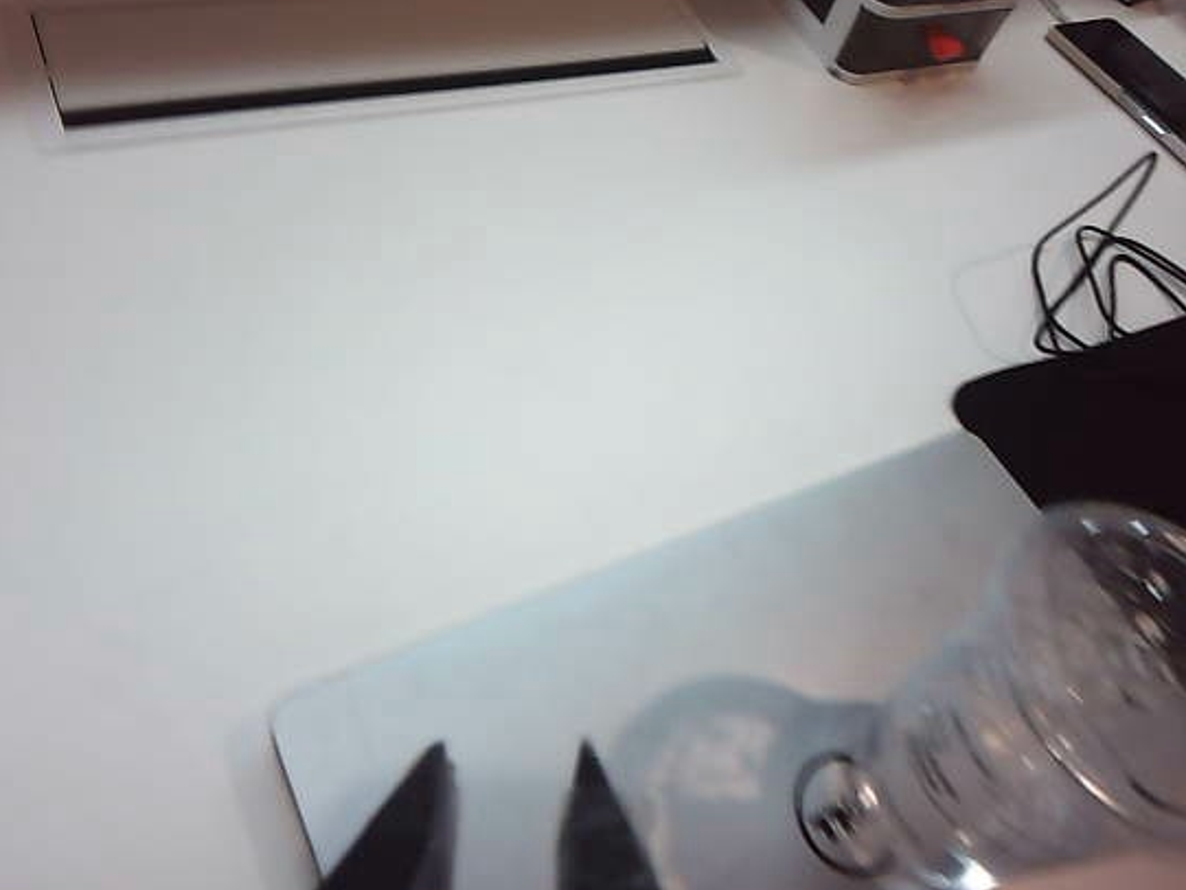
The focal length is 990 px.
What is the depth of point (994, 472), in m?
0.445
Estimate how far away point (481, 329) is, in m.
0.448
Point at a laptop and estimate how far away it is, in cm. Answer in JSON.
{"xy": [768, 603], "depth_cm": 37.6}
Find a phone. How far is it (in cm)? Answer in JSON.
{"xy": [1160, 66], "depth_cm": 74.0}
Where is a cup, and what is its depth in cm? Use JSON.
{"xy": [1088, 713], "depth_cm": 23.7}
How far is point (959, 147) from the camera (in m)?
0.631
